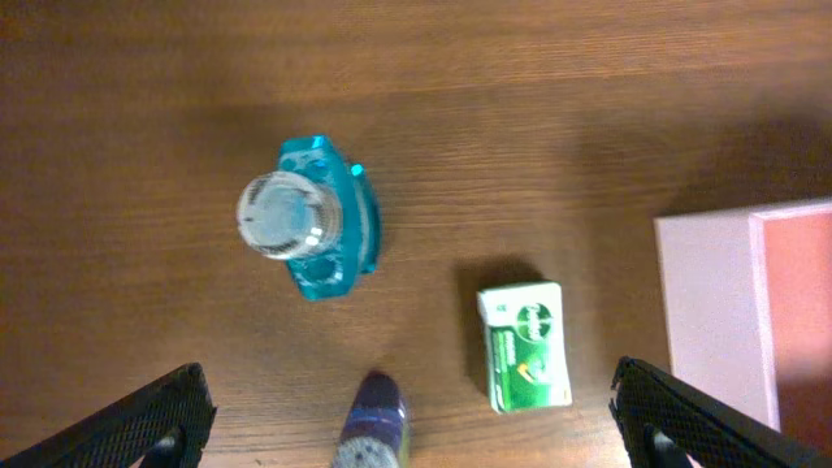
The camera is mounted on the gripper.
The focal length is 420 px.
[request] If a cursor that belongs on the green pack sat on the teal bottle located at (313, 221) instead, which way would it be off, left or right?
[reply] left
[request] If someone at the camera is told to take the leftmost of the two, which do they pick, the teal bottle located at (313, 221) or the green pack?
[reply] the teal bottle
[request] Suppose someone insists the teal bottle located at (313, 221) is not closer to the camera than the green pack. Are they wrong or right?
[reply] wrong
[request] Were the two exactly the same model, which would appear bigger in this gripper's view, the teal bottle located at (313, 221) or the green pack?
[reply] the teal bottle
